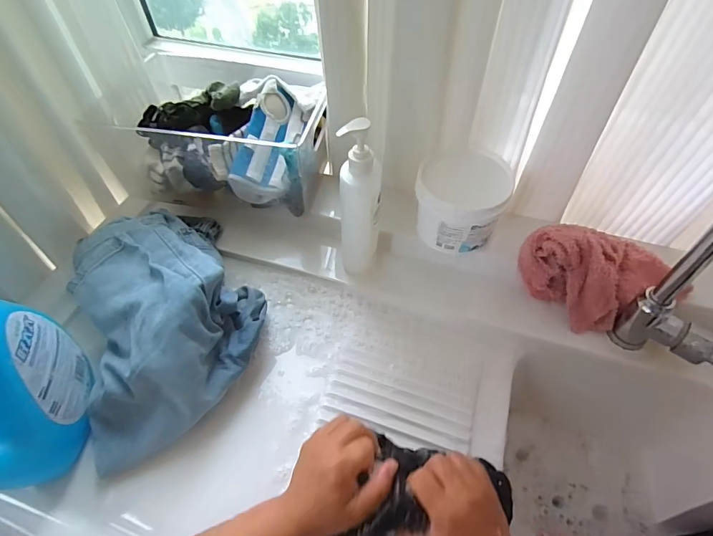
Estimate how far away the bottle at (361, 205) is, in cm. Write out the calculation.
Opposite edges: (357, 118), (364, 271)
Actual size ~ 20.9 cm
Size in the image = sqrt((364 - 357)**2 + (271 - 118)**2) = 153 px
Focal length ~ 420 px
Depth = focal length * actual size / size in the image = 420 * 20.9 / 153 = 57.4 cm
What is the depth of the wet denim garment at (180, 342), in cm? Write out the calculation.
Opposite edges: (158, 210), (157, 453)
Actual size ~ 33.3 cm
Size in the image = sqrt((158 - 157)**2 + (453 - 210)**2) = 243 px
Depth = focal length * actual size / size in the image = 420 * 33.3 / 243 = 57.6 cm
